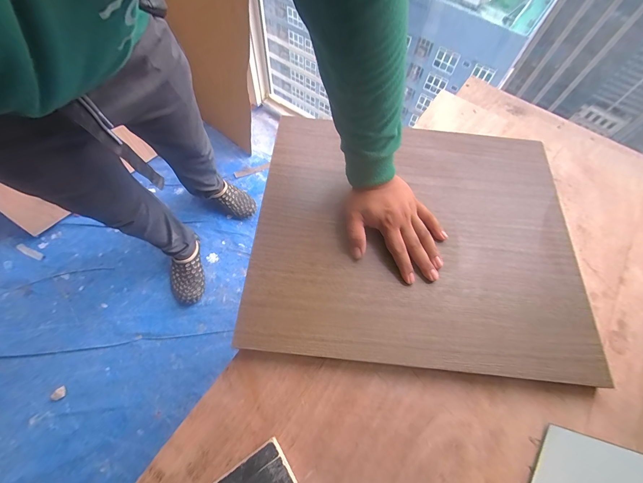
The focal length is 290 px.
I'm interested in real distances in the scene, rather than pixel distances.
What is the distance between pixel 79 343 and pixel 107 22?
40.68 inches

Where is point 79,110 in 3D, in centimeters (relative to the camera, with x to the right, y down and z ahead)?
(-35.9, -19.4, 42.8)

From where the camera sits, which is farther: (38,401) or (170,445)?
(38,401)

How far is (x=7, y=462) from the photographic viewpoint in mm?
792

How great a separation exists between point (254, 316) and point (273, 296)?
0.034m

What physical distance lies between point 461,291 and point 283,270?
0.801 feet

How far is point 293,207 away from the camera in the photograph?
44.2cm

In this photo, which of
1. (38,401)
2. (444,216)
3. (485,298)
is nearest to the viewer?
(485,298)

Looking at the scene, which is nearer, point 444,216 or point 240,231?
point 444,216

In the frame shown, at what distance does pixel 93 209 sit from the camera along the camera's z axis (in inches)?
24.30

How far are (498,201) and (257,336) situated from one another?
0.413m

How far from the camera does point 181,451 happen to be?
1.066 ft

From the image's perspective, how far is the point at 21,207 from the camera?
3.315 feet

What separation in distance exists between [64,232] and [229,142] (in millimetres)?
722

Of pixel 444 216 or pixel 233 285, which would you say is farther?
pixel 233 285

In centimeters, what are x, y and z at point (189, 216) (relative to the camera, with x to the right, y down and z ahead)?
(-53.3, -10.1, 115.9)

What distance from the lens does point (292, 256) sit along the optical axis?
0.407 m

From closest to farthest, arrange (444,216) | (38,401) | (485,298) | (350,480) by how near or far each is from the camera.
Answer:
(350,480), (485,298), (444,216), (38,401)

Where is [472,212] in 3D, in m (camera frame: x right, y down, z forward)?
(0.234, -0.045, 0.449)

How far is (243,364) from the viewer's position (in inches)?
14.28

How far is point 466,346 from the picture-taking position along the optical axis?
1.200 feet

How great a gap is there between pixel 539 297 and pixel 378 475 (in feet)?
1.004

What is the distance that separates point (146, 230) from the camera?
0.788 m
